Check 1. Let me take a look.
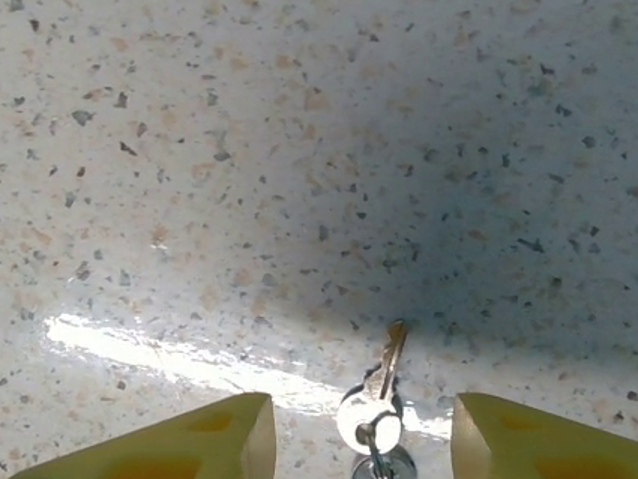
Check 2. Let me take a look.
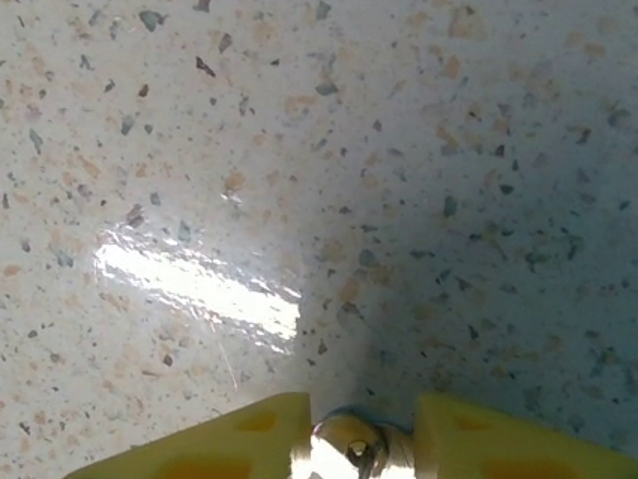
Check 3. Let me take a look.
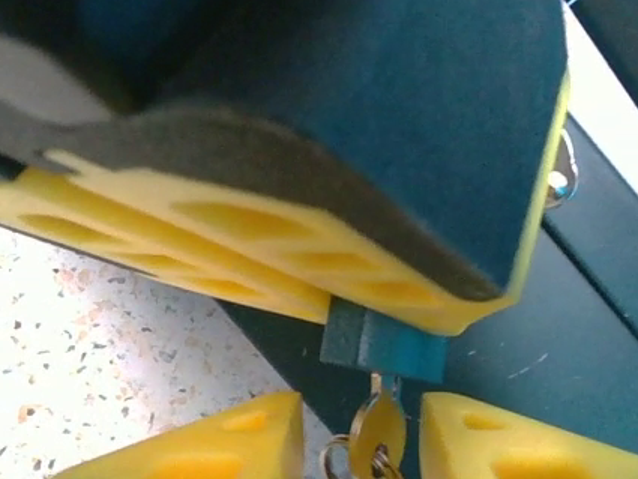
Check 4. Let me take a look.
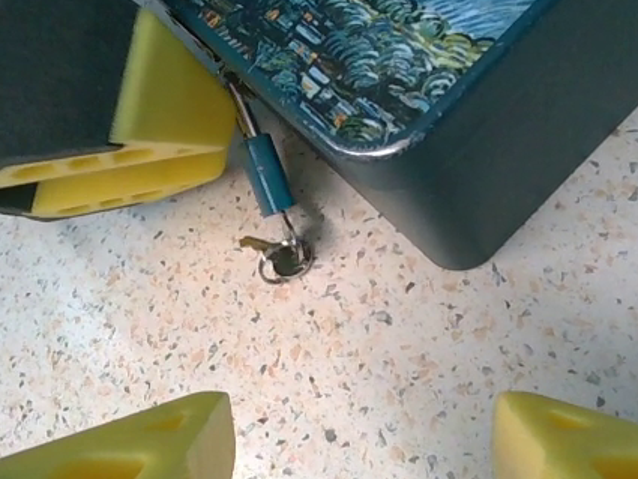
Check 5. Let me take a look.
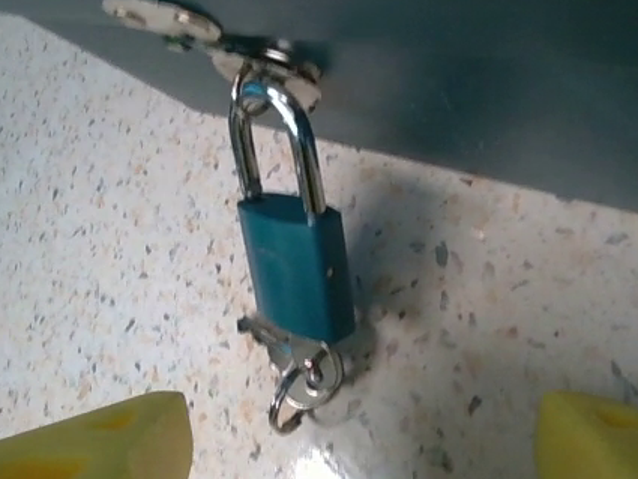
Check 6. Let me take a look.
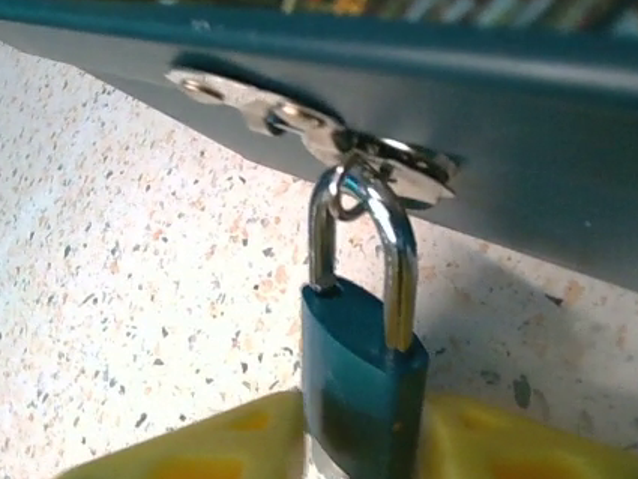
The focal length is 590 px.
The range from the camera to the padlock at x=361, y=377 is 7.9 centimeters.
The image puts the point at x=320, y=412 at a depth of 9.1 centimeters.
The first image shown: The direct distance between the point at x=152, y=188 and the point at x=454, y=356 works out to 7.3 centimeters.
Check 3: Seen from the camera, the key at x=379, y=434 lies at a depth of 9.0 centimeters.
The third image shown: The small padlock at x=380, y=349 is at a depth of 8.0 centimeters.
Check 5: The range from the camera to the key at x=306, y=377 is 12.3 centimeters.
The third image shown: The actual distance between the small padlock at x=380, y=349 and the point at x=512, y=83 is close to 4.3 centimeters.
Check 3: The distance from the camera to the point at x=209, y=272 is 7.2 centimeters.
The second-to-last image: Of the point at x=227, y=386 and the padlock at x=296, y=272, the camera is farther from the point at x=227, y=386.
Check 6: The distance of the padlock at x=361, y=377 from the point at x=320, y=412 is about 1.5 centimeters.
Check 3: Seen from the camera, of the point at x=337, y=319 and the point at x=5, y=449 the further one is the point at x=5, y=449.
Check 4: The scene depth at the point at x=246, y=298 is 20.1 centimeters.
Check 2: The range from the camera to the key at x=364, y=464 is 10.1 centimeters.
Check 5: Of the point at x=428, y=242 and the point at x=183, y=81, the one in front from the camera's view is the point at x=428, y=242.
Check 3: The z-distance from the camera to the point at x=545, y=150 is 5.8 centimeters.
